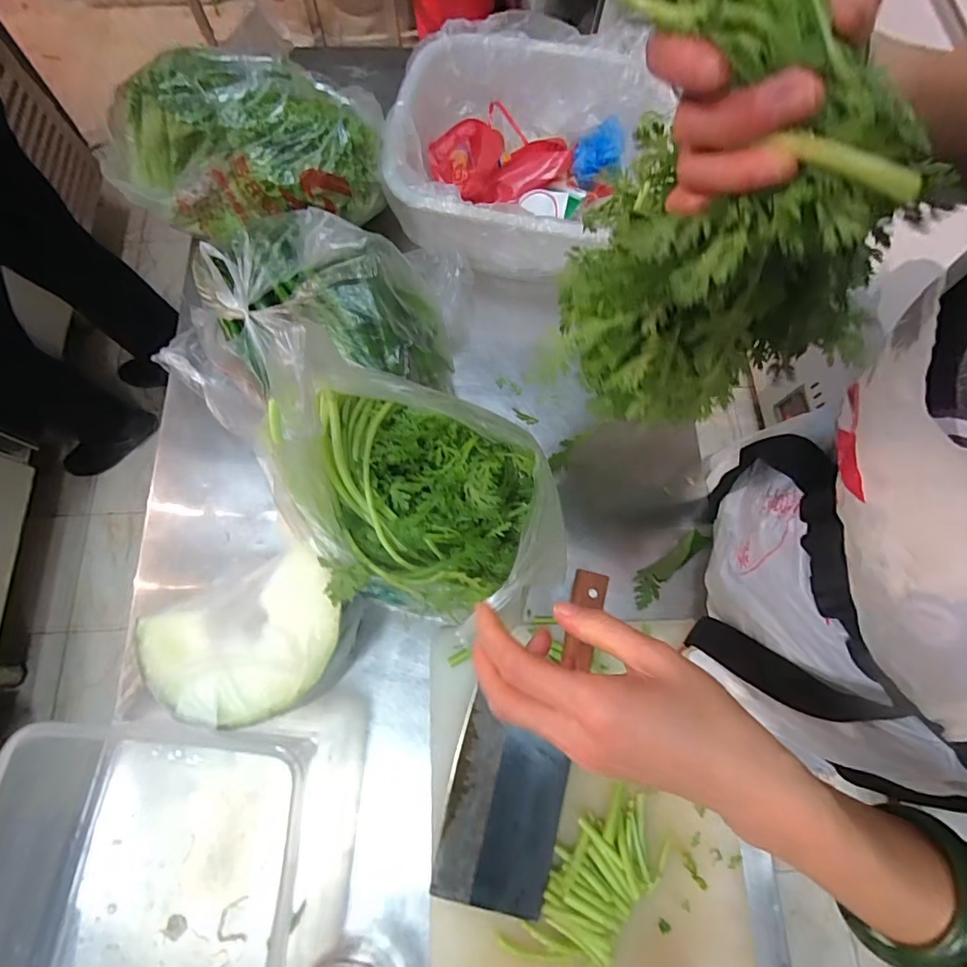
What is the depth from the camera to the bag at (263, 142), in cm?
49.5
